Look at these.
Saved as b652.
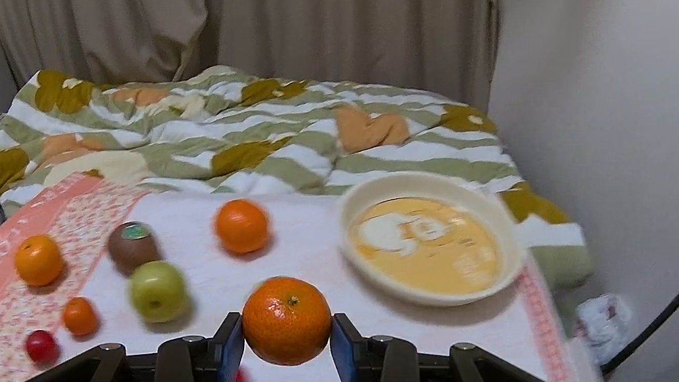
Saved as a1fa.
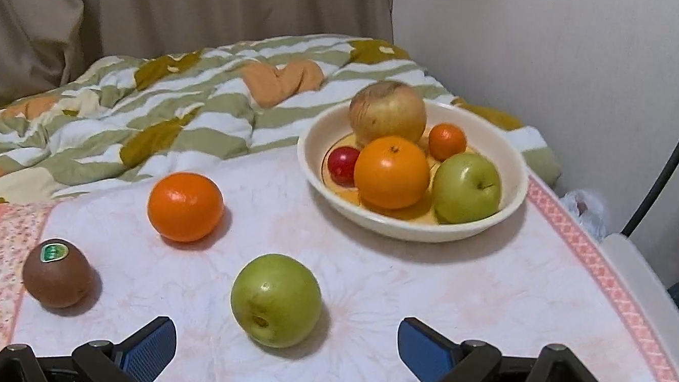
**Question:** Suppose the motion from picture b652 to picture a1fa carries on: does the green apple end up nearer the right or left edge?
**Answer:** right

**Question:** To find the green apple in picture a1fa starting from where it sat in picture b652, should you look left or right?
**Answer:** right

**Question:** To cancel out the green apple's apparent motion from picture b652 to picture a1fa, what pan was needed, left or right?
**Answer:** right

